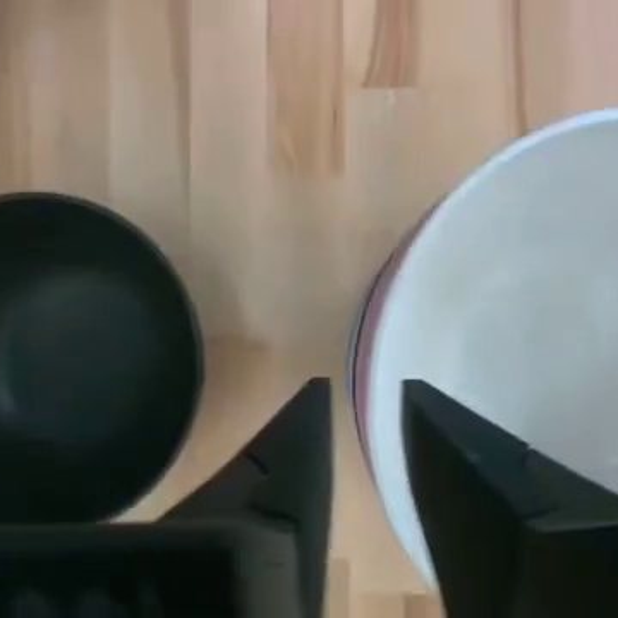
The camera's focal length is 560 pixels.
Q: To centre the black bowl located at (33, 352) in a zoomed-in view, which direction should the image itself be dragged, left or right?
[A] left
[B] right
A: B
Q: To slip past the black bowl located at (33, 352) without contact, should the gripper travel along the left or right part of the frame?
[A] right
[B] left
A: A
